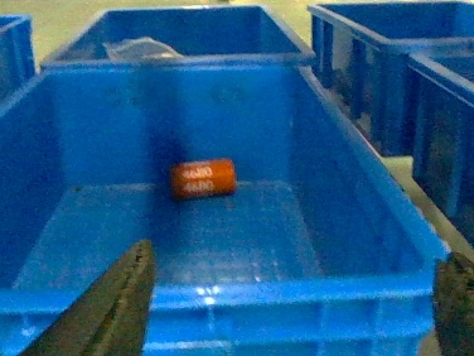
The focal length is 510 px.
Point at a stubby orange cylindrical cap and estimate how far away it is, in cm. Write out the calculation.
Position in the image: (197, 178)
Endpoints: (172, 182), (235, 175)
Span in the image = sqrt((235 - 172)^2 + (182 - 175)^2) = 63 px
Real span: about 7.8 cm
Depth = focal length * real span / span in the image = 510 * 7.8 / 63 = 63.1 cm
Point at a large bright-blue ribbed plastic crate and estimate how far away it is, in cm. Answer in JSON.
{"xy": [225, 33], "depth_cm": 106.9}
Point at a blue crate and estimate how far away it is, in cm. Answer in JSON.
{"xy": [291, 267], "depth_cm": 51.9}
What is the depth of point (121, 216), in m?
0.613
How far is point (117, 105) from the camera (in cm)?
64.1
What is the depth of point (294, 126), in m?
0.638
